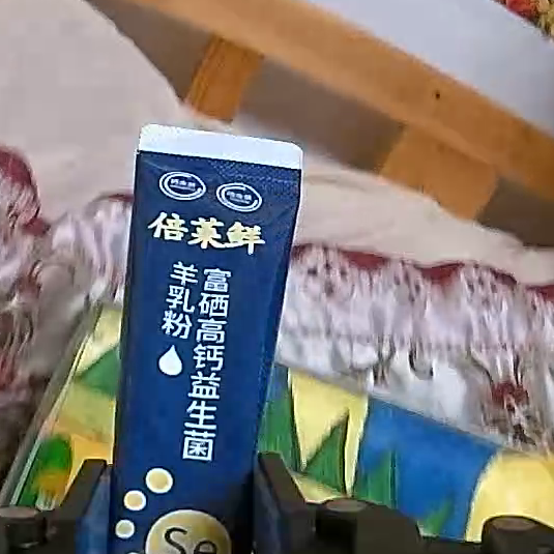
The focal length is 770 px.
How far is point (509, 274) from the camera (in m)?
0.622
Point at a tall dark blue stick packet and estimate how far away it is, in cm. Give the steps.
Location: (212, 224)
Edges: (118, 402), (259, 418)
Apparent size = sqrt((259 - 118)^2 + (418 - 402)^2) = 142 px
Real size ≈ 2.4 cm
Depth = focal length * real size / apparent size = 770 * 2.4 / 142 = 13.0 cm
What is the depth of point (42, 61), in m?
0.529
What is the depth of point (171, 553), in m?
0.133
